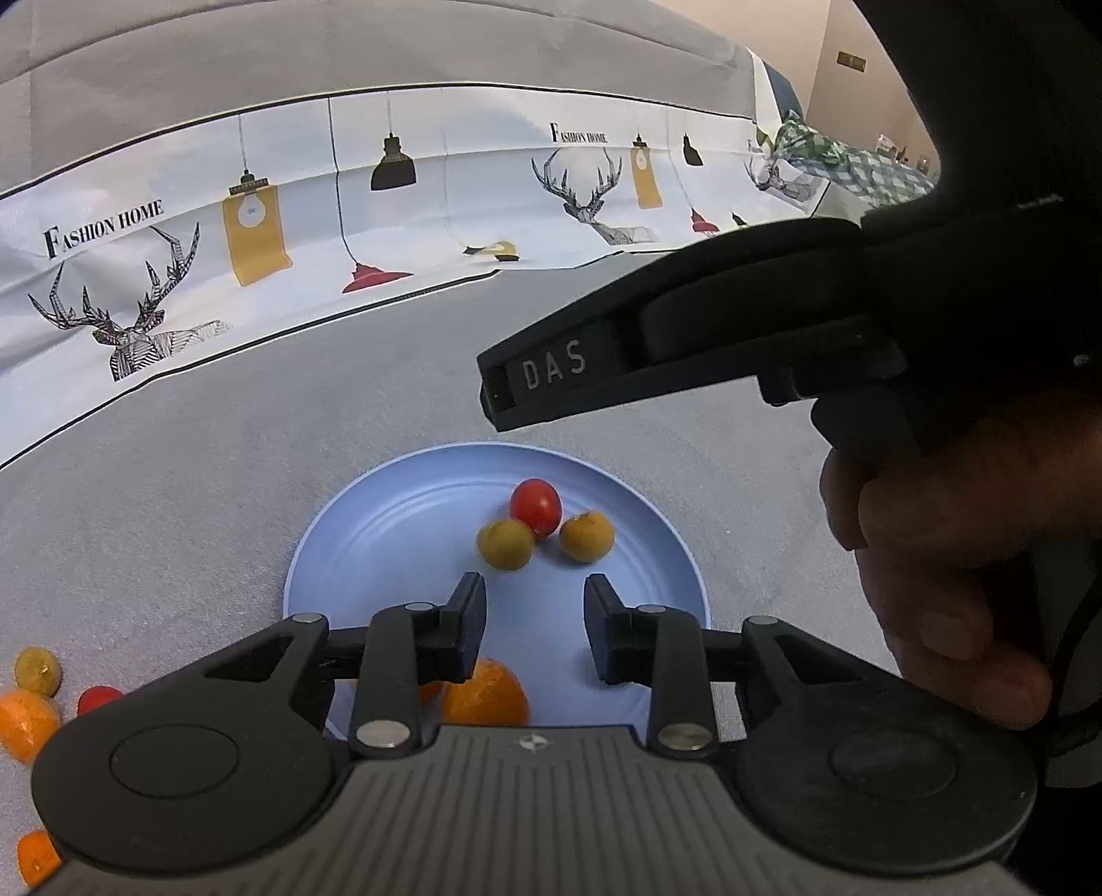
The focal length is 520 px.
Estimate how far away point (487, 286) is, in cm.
49.9
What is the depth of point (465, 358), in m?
0.402
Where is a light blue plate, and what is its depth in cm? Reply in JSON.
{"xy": [392, 540], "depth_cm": 26.1}
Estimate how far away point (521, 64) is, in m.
0.530
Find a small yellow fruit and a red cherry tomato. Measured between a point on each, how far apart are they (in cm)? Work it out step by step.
Small yellow fruit: pixel (587, 536), depth ≈ 26.4 cm
Red cherry tomato: pixel (534, 502), depth ≈ 26.6 cm
Offset across the image ≈ 3.3 cm
Depth offset = 26.6 - 26.4 = 0.2 cm
Straight-line distance = sqrt(offset across the image^2 + depth offset^2) = sqrt(3.3^2 + 0.2^2) = 3.3 cm
